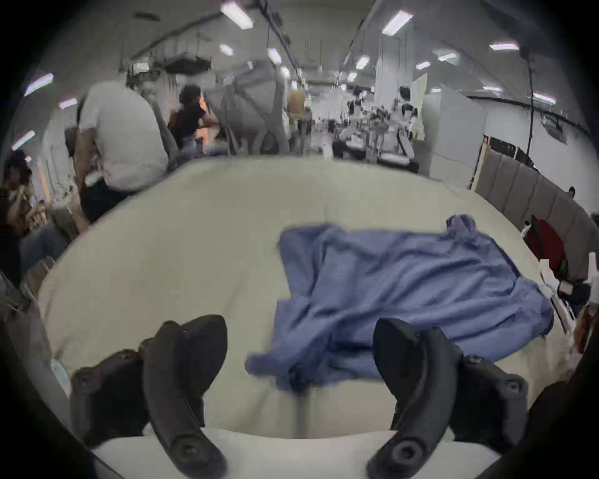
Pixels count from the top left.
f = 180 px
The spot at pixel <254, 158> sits 922 mm from the camera.
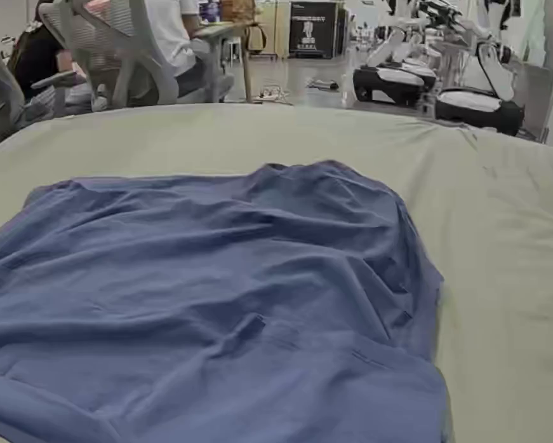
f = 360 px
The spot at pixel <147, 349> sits 272 mm from the camera.
